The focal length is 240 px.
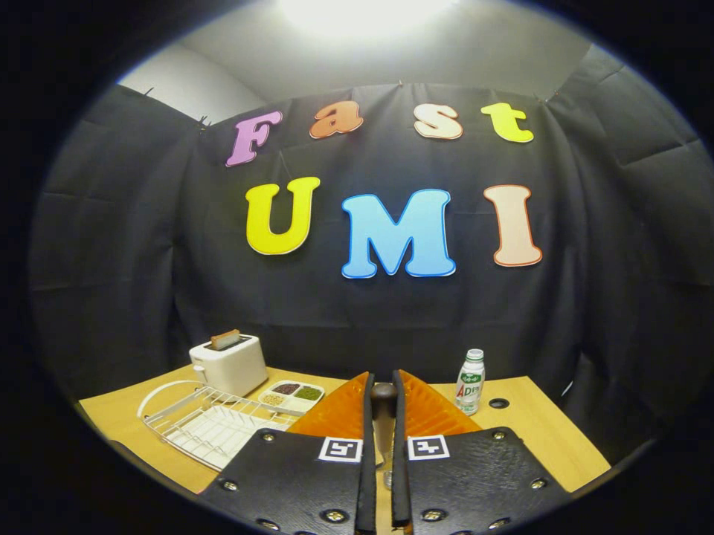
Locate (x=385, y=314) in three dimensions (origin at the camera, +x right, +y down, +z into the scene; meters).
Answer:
(0.082, 0.158, 0.694)

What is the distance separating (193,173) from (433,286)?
1.249 metres

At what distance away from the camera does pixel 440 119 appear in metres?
0.654

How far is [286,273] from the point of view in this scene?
0.777 meters

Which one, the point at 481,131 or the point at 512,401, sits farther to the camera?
the point at 481,131

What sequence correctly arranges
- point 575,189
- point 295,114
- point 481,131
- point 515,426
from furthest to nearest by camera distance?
point 295,114
point 481,131
point 575,189
point 515,426

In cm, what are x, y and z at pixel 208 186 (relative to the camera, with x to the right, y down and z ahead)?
(-68.2, -42.3, 89.7)

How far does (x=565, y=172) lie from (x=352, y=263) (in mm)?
801

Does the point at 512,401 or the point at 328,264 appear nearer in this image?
the point at 512,401

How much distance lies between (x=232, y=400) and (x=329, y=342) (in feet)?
1.232

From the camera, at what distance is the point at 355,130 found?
73.1 centimetres

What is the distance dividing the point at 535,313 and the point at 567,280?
0.164 metres

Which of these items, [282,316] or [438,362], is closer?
[438,362]

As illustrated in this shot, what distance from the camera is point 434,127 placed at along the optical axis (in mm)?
661

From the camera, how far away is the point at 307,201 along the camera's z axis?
0.763 m

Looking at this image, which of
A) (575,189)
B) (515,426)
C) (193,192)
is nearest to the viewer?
(515,426)

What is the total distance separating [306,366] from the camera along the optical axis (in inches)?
29.91

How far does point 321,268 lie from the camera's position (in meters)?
0.746

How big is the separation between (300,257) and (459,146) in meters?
0.659

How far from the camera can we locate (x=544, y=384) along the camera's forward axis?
54.9cm

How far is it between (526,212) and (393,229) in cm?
41.5

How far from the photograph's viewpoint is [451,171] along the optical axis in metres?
0.648

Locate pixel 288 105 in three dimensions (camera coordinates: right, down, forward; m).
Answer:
(-0.329, -0.822, 0.814)
